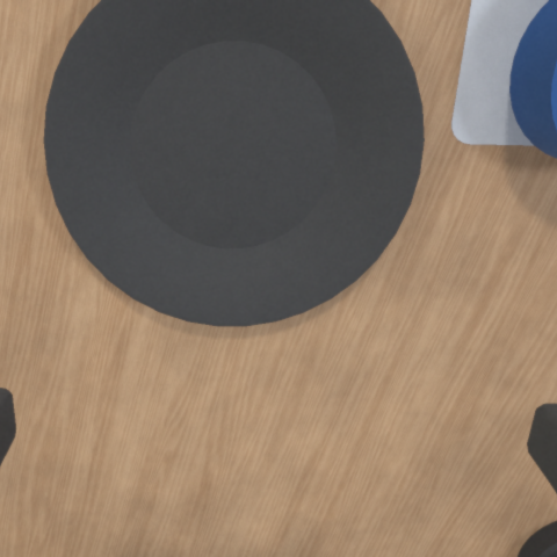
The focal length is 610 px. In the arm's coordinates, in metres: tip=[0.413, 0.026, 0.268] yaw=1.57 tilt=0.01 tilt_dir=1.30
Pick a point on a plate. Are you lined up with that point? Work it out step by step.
Plate: pixel (233, 151)
Where the gripper would land: (232, 142)
Error right in the image ≈ 0.001 m
Error up in the image ≈ -0.005 m
Image right, in the arm's axes = (cos(yaw), sin(yaw)) = (cos(1.57), sin(1.57)) = (0.001, 1.000)
Image up, in the arm's axes = (-sin(yaw), cos(yaw)) = (-1.000, 0.001)
Move = error right × image right + error up × image up = 0.001 × (0.001, 1.000) + (-0.005) × (-1.000, 0.001) = (0.005, 0.001) m
New position = tip + move = (0.413, 0.026) + (0.005, 0.001) = (0.418, 0.027) m
Distance to move = √(0.005² + 0.001²) = 0.005 m
Lined up (within 0.02 m)? 0.005 < 0.02, so yes
